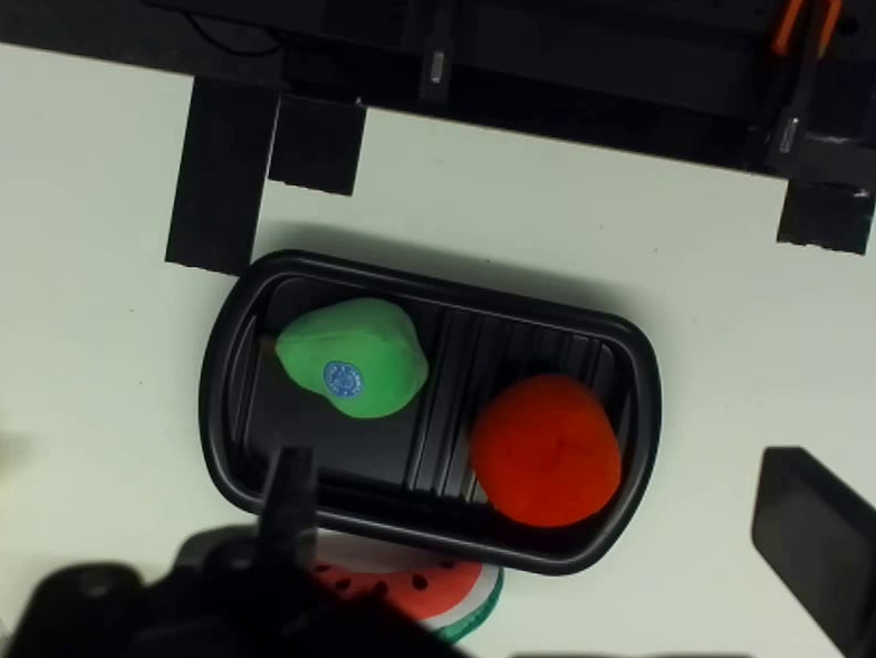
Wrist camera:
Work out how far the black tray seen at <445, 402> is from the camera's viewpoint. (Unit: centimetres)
Depth: 48.2 centimetres.
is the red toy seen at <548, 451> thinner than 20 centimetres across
Yes
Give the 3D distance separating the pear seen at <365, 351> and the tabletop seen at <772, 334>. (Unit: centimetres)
It's about 24.1 centimetres.
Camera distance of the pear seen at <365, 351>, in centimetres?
The camera is 42.0 centimetres from the pear seen at <365, 351>.
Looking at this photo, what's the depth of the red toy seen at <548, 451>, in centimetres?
About 41.5 centimetres.
